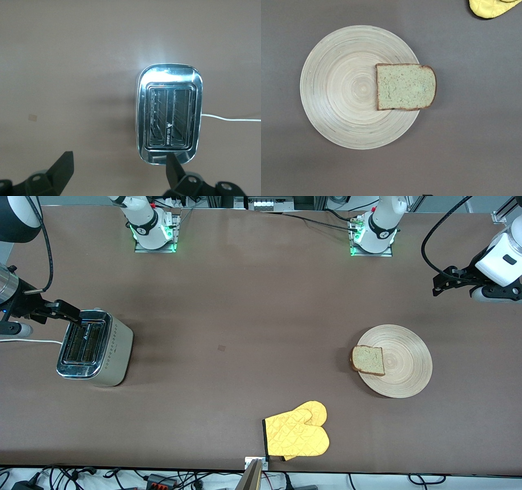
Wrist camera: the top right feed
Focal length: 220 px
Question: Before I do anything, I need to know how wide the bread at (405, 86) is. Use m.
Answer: Approx. 0.140m

